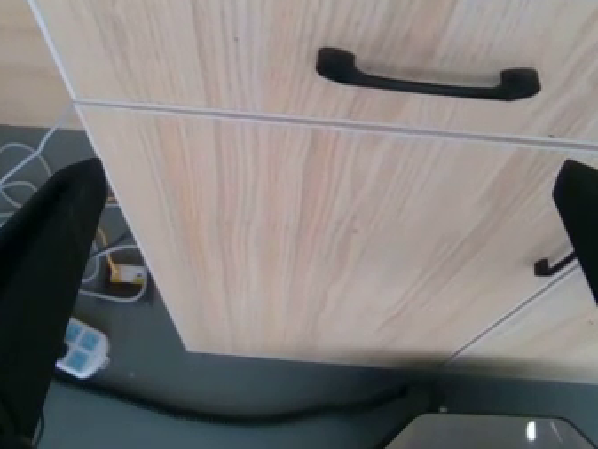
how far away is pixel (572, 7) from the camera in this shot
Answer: 29.0 cm
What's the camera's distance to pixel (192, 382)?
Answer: 101.5 cm
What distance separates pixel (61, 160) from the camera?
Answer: 115.5 cm
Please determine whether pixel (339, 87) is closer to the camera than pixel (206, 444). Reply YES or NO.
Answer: YES
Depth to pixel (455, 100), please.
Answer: 36.0 cm
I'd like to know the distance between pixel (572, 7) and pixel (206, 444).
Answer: 88.0 cm
